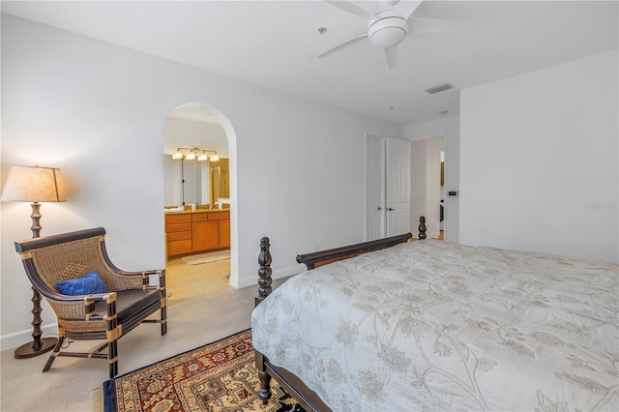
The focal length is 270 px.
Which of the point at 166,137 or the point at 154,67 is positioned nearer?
the point at 154,67

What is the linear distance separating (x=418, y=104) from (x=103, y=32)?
4.17 metres

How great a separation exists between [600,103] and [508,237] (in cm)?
168

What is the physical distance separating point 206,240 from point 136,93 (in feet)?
10.3

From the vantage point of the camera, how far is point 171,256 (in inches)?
201

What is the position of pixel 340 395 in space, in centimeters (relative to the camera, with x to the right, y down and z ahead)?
(13, 77, 112)

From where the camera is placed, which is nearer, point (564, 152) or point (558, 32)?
point (558, 32)

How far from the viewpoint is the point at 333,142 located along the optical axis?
15.0 feet

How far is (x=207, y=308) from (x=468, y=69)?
158 inches

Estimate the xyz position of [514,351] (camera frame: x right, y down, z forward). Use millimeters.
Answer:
(643, 457, 858)

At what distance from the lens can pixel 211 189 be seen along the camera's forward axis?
584 cm

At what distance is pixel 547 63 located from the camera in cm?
305

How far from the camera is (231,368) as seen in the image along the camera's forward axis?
194cm

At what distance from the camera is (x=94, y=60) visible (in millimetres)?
2553

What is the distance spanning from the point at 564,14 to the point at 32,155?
455 centimetres

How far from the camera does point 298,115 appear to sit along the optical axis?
4094 mm

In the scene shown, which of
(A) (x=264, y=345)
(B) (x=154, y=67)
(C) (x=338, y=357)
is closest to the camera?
(C) (x=338, y=357)

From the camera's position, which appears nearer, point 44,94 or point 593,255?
point 44,94

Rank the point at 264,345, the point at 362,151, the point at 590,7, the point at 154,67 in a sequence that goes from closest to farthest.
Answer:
the point at 264,345, the point at 590,7, the point at 154,67, the point at 362,151

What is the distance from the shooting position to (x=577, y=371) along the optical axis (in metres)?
0.76

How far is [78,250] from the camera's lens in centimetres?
222

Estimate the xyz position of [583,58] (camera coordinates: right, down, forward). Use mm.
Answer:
(2942, -1582, 2932)

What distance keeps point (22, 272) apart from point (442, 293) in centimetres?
319
